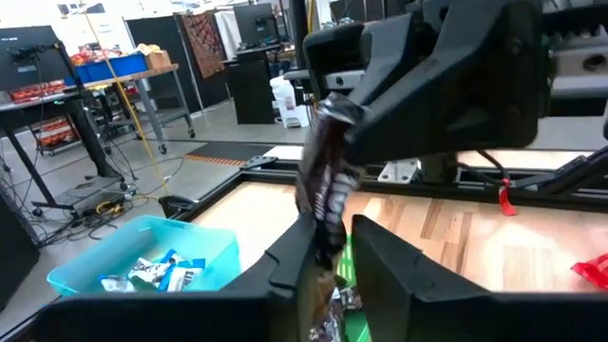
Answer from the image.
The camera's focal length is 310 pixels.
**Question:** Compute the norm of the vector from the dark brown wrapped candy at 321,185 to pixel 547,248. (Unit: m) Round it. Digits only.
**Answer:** 0.3

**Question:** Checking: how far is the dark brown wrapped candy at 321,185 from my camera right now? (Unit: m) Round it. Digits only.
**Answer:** 0.1

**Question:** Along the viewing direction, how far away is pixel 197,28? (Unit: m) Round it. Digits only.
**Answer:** 4.7

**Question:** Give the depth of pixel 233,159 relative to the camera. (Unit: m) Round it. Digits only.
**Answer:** 3.4

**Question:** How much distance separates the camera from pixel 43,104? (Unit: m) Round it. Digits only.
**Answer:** 2.6

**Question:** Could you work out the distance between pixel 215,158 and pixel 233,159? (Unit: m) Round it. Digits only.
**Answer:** 0.3

